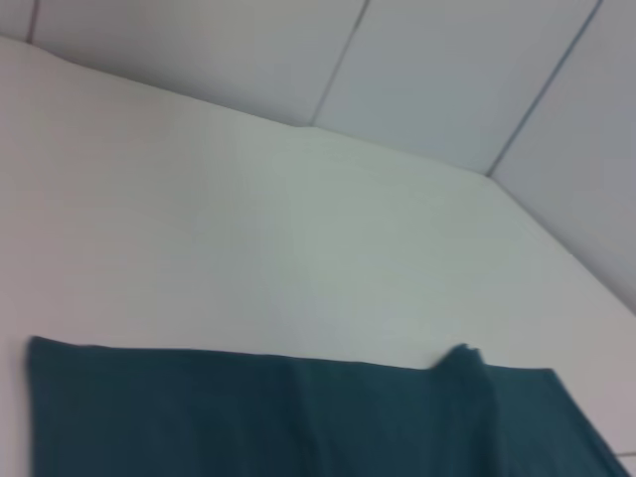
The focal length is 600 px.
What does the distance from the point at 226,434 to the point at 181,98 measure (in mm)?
518

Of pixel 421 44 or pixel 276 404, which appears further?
pixel 421 44

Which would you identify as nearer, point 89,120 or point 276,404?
point 276,404

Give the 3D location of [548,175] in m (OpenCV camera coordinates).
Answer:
(0.389, -0.111, 1.003)

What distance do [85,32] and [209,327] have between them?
1.478 feet

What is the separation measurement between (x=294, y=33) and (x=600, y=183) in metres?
0.514

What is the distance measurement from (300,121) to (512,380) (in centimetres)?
49.4

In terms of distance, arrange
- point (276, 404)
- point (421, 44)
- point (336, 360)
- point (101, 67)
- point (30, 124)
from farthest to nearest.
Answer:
1. point (421, 44)
2. point (101, 67)
3. point (30, 124)
4. point (336, 360)
5. point (276, 404)

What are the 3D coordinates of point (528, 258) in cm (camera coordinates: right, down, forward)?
(29.8, 2.2, 83.9)

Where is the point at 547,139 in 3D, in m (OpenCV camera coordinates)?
(0.390, -0.171, 1.010)

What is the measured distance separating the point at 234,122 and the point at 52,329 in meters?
0.459

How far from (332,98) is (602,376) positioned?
509mm

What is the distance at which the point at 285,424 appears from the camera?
391 mm

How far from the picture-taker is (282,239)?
0.592 metres

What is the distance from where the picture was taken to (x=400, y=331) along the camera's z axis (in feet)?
1.805

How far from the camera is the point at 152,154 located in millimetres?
620

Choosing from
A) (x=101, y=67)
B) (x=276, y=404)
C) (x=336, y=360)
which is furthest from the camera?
(x=101, y=67)

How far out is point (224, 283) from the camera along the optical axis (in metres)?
0.494

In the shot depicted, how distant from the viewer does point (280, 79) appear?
0.837 m

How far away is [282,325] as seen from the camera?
482 mm

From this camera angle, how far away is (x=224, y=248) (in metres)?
0.535

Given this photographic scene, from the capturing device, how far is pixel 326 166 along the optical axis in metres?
0.799

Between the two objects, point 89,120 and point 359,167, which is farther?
point 359,167
